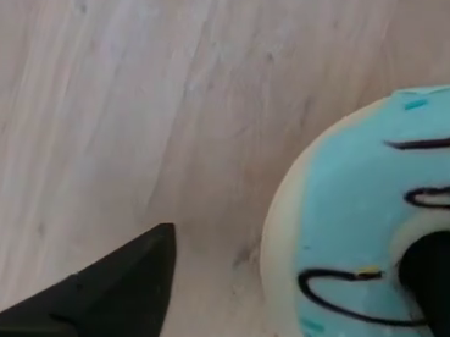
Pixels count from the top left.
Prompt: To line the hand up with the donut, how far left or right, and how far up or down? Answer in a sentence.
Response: 2.9 cm right and 3.0 cm up should do it.

